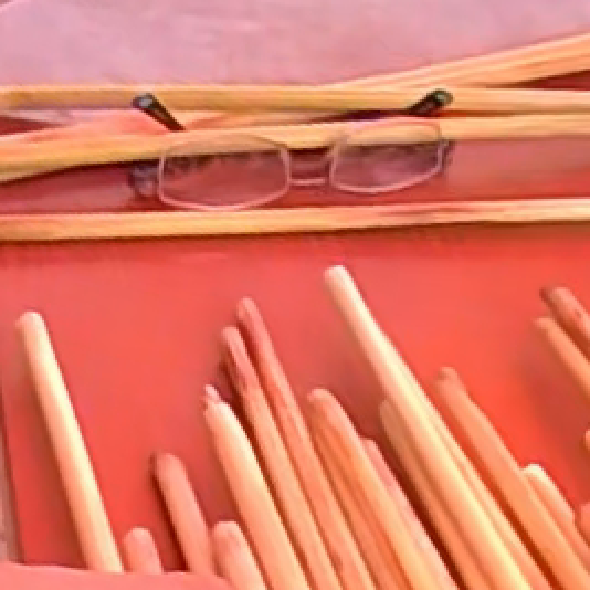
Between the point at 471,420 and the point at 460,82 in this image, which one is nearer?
the point at 471,420

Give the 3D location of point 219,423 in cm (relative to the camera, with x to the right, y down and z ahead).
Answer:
(-2.2, 3.7, 37.1)

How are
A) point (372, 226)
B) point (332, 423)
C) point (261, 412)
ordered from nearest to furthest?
point (332, 423)
point (261, 412)
point (372, 226)

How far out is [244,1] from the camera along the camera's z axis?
60.0cm

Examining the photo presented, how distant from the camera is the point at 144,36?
583 millimetres

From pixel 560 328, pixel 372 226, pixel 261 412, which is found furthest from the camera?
pixel 372 226

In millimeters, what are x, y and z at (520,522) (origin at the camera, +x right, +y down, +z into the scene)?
(63, 64, 361)

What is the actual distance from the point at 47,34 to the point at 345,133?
16.0cm

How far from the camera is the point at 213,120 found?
499 mm

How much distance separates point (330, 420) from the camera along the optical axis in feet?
1.162

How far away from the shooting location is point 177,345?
41.6cm

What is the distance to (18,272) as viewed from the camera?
1.444 feet

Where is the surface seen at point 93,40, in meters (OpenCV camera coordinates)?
(-0.091, -0.115, 0.582)

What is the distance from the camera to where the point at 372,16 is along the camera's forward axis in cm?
66.5

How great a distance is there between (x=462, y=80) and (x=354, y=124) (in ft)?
0.194

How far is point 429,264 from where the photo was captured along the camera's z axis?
48.7 centimetres

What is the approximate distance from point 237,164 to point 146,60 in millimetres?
116

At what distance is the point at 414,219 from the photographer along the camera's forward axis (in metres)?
0.499

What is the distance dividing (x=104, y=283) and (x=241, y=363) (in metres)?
0.066

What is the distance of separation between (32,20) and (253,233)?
7.08 inches

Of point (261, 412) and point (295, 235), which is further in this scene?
point (295, 235)

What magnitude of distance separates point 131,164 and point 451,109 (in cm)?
13.5
